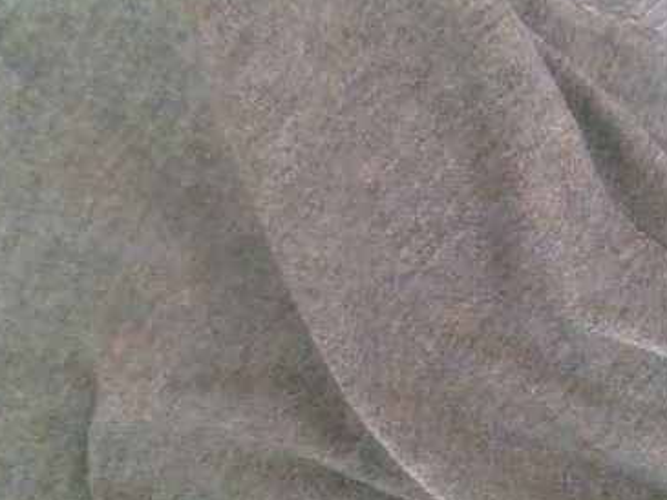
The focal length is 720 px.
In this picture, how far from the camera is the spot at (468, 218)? Approx. 15.9 cm.
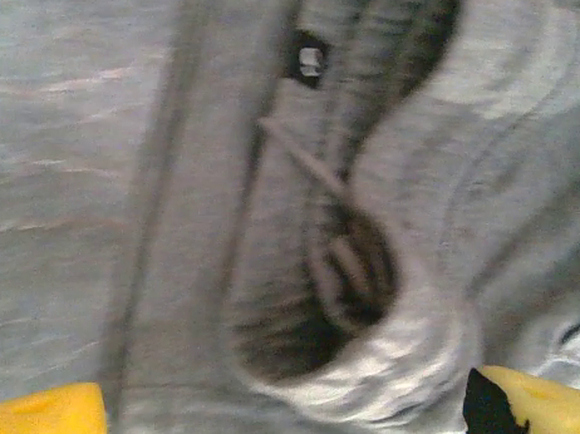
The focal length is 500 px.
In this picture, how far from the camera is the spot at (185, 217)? Approx. 18.2 cm.
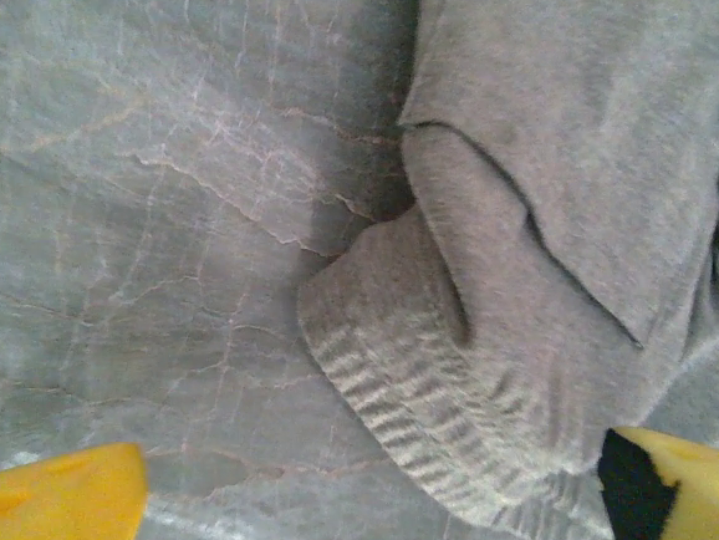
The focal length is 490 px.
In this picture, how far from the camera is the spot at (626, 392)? Approx. 17.9 cm.
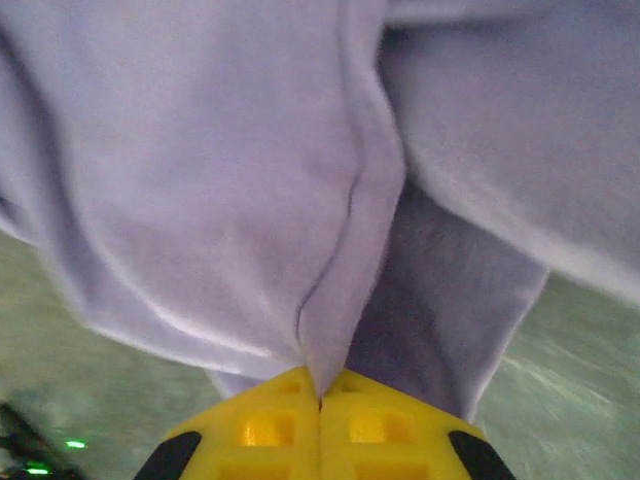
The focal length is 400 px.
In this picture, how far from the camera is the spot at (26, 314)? Approx. 32.4 cm.
